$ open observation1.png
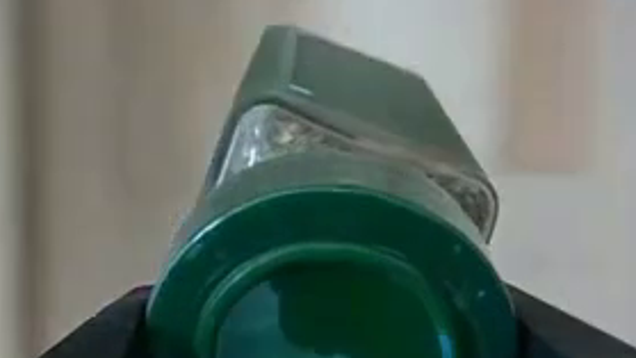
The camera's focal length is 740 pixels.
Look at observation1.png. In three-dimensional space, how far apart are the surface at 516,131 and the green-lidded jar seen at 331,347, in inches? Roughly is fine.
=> 9 in
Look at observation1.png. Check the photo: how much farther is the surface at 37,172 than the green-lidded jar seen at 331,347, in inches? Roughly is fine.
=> 8 in
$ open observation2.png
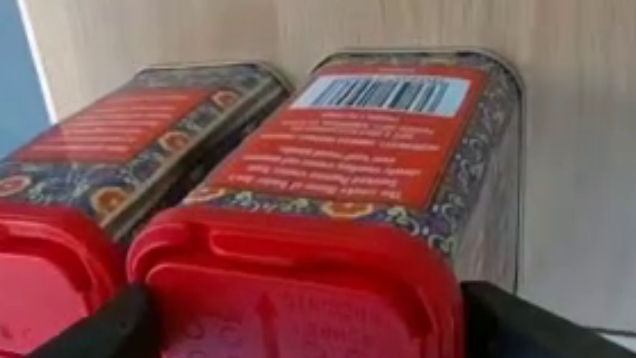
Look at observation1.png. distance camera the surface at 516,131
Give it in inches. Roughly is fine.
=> 11 in
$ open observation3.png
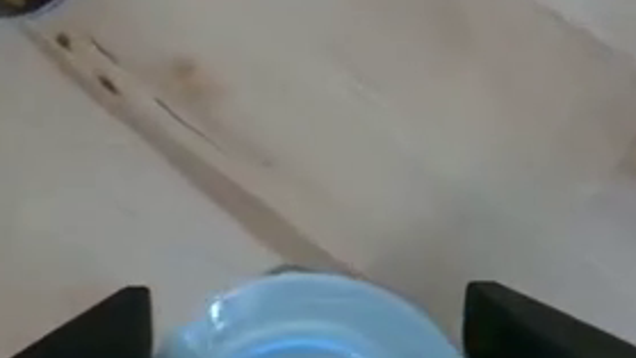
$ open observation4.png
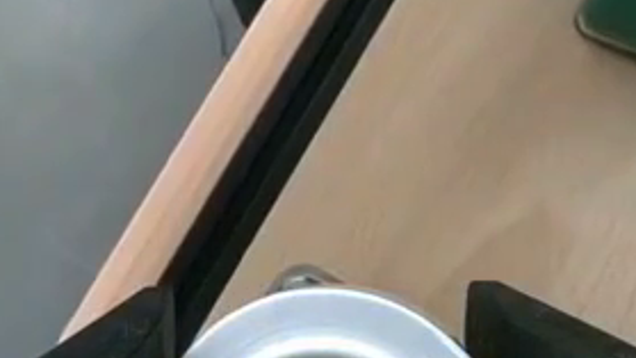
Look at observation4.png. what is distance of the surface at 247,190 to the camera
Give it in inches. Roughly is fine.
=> 8 in
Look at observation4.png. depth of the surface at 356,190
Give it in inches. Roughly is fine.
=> 8 in
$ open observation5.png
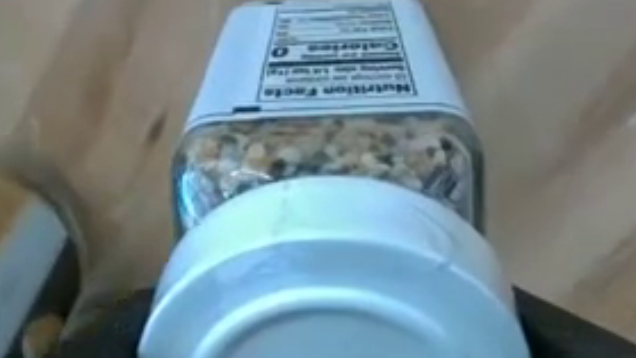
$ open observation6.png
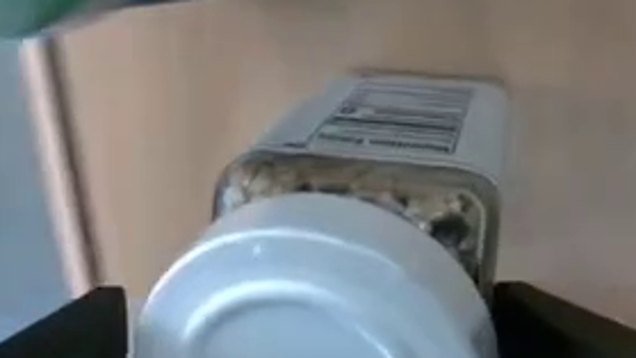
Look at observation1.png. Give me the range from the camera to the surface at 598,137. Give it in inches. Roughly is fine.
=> 11 in
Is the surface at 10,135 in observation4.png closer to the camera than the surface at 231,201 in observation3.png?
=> no
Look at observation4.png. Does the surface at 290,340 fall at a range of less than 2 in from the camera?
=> no
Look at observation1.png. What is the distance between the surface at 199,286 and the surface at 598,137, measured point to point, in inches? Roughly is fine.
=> 9 in
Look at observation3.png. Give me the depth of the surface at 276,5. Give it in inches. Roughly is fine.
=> 9 in
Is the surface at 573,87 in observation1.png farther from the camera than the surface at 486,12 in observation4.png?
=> yes
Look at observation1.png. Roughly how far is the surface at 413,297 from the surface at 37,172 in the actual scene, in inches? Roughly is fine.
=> 9 in
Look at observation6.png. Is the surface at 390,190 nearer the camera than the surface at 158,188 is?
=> yes
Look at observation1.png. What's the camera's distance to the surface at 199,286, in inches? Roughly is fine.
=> 3 in
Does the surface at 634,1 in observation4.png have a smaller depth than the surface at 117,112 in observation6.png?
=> yes
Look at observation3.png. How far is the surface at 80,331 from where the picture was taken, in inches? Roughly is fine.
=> 3 in
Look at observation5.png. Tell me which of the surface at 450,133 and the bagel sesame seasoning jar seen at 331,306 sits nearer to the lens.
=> the bagel sesame seasoning jar seen at 331,306
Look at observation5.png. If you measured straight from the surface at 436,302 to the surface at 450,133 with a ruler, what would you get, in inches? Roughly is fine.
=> 1 in
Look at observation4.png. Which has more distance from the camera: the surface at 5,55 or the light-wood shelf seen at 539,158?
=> the surface at 5,55
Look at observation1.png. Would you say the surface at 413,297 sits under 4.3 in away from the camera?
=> yes
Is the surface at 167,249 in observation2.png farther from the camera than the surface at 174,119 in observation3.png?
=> no
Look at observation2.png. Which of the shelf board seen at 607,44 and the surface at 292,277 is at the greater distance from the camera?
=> the shelf board seen at 607,44
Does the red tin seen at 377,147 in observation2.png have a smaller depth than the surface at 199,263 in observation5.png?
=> no
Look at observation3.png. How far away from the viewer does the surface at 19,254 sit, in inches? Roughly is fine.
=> 8 in
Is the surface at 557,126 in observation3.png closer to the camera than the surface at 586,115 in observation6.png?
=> no
